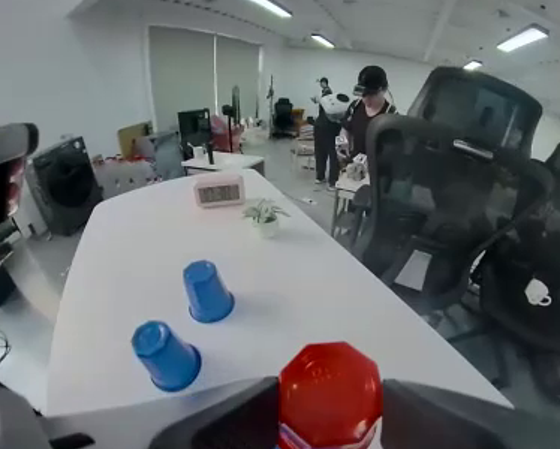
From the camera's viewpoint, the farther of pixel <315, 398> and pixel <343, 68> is pixel <343, 68>.
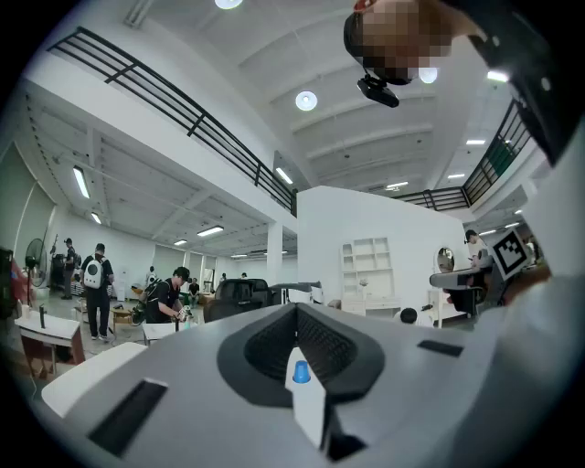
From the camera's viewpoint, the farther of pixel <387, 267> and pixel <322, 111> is pixel <322, 111>.
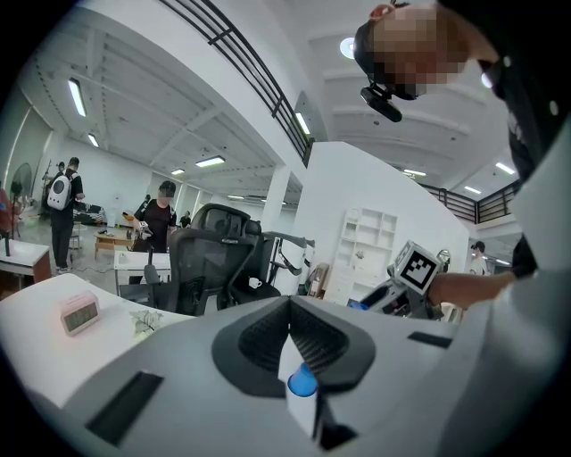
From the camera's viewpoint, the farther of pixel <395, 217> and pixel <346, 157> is pixel <346, 157>.
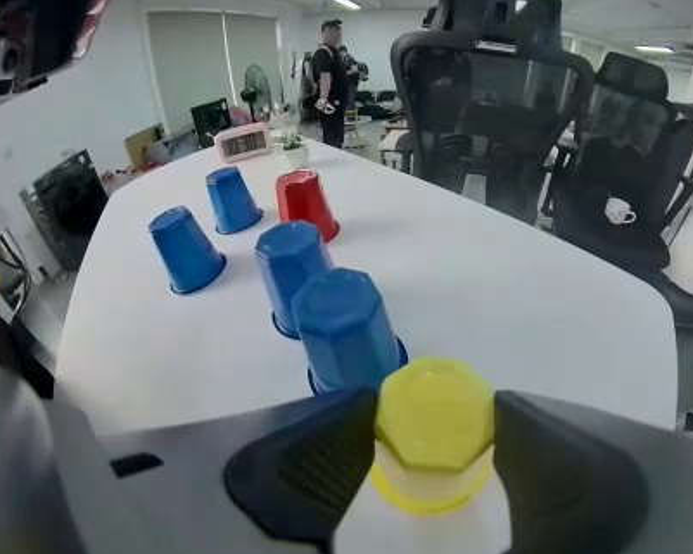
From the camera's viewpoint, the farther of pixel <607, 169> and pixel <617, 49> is pixel <617, 49>.
